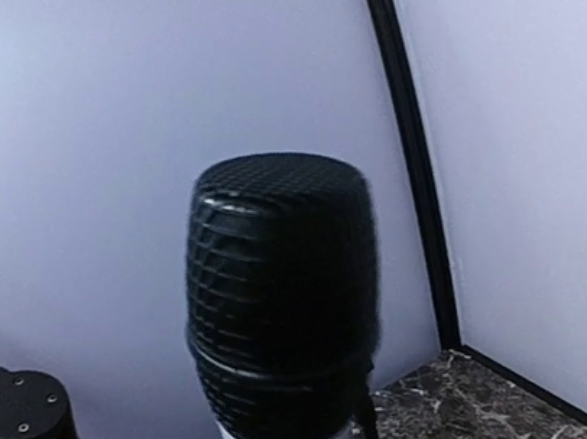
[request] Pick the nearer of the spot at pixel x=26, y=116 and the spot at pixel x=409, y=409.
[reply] the spot at pixel x=26, y=116
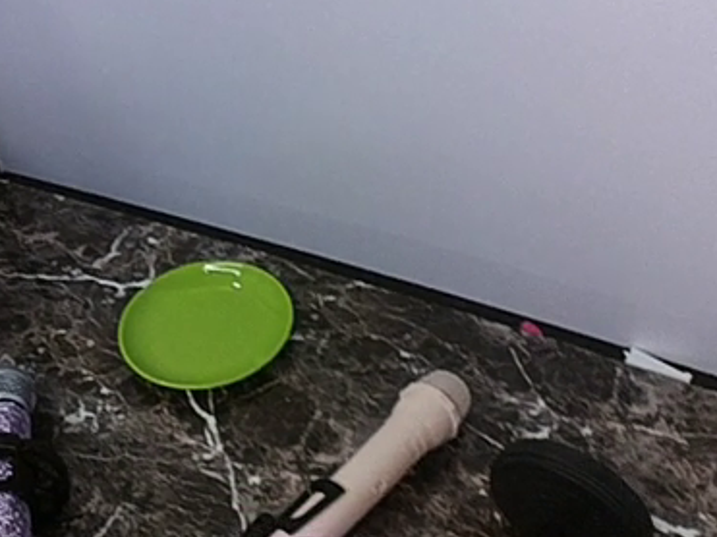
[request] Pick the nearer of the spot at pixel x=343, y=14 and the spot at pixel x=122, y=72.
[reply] the spot at pixel x=343, y=14
